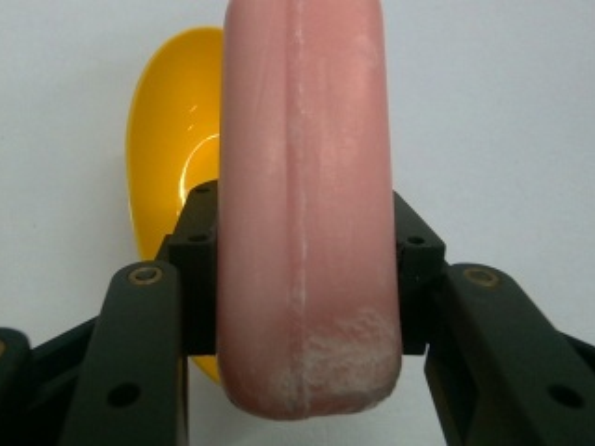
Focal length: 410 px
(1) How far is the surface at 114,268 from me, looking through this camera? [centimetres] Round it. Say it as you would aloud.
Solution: sixteen centimetres
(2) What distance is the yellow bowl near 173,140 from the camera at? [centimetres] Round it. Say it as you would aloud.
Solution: fourteen centimetres
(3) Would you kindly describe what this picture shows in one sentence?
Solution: A black gripper holds a smooth, pink, rounded block with a seam down its middle, in front of a shiny yellow bowl-like object on a pale surface.
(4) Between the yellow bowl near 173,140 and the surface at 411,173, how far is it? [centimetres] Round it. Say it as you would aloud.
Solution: eleven centimetres
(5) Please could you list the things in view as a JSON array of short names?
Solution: ["black gripper", "pink rounded block", "yellow bowl-like object", "pale surface"]
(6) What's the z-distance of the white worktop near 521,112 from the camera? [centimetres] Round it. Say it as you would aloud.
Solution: twenty-two centimetres
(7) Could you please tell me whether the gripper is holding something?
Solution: Yes, the gripper is holding an object.
